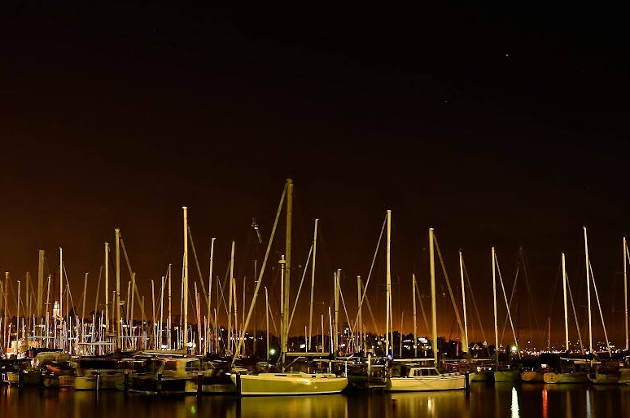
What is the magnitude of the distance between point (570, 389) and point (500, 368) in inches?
457

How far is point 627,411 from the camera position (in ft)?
143

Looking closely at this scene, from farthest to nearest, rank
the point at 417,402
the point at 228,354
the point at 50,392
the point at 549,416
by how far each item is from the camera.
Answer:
the point at 228,354 > the point at 50,392 > the point at 417,402 > the point at 549,416

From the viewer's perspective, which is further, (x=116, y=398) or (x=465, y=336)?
(x=465, y=336)

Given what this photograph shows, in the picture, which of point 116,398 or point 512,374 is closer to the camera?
point 116,398

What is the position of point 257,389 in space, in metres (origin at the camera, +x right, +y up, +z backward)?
(-3.49, -11.01, -51.65)

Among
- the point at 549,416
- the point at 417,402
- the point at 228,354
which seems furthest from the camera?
the point at 228,354

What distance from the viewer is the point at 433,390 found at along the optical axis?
58909 mm

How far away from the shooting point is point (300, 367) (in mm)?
55612

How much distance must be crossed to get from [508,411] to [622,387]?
2462cm

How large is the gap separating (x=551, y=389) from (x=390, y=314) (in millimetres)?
14008

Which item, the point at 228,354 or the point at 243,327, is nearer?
the point at 243,327

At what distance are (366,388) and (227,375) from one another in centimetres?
997

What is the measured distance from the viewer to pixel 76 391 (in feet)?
195

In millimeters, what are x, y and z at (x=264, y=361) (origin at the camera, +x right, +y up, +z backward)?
(-4403, -13403, -74690)

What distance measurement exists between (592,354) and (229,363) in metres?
35.9

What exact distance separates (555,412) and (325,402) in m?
12.9

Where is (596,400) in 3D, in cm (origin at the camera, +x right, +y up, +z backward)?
(1738, -1183, -5222)

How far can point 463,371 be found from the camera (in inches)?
2904

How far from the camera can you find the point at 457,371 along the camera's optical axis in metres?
70.1

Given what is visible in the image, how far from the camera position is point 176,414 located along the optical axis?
4104cm

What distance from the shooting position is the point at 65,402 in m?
50.1

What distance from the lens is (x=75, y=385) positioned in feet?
198
